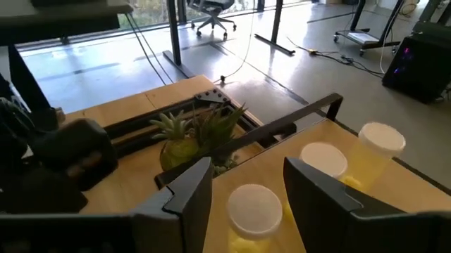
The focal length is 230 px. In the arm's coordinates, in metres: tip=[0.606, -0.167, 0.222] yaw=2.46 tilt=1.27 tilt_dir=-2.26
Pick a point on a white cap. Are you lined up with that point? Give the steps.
White cap: pixel (254, 206)
Going straight down, the gripper lands at: (250, 185)
Offset right in the picture ≈ 0.001 m
Offset up in the picture ≈ -0.012 m
Picture right, in the arm's axes = (cos(yaw), sin(yaw)) = (cos(2.46), sin(2.46)) = (-0.777, 0.630)
Picture up, in the arm's axes = (-sin(yaw), cos(yaw)) = (-0.630, -0.777)
Move = offset right · picture right + offset up · picture up = 0.001 · (-0.777, 0.630) + (-0.012) · (-0.630, -0.777) = (0.007, 0.010) m
Goal = tip + move = (0.606, -0.167) + (0.007, 0.010) = (0.613, -0.157) m
Length of the move = √(0.007² + 0.010²) = 0.012 m
Lined up (within 0.02 m)? 0.012 < 0.02, so yes
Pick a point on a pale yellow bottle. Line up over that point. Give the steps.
Pale yellow bottle: pixel (379, 145)
Going straight down, the gripper lands at: (250, 185)
Offset right in the picture ≈ 0.084 m
Offset up in the picture ≈ 0.032 m
Picture right, in the arm's axes = (cos(yaw), sin(yaw)) = (cos(2.46), sin(2.46)) = (-0.777, 0.630)
Picture up, in the arm's axes = (-sin(yaw), cos(yaw)) = (-0.630, -0.777)
Move = offset right · picture right + offset up · picture up = 0.084 · (-0.777, 0.630) + 0.032 · (-0.630, -0.777) = (-0.085, 0.028) m
Goal = tip + move = (0.606, -0.167) + (-0.085, 0.028) = (0.521, -0.139) m
Length of the move = √((-0.085)² + 0.028²) = 0.089 m
Lined up before moving (within 0.02 m)? 0.089 ≥ 0.02, so no
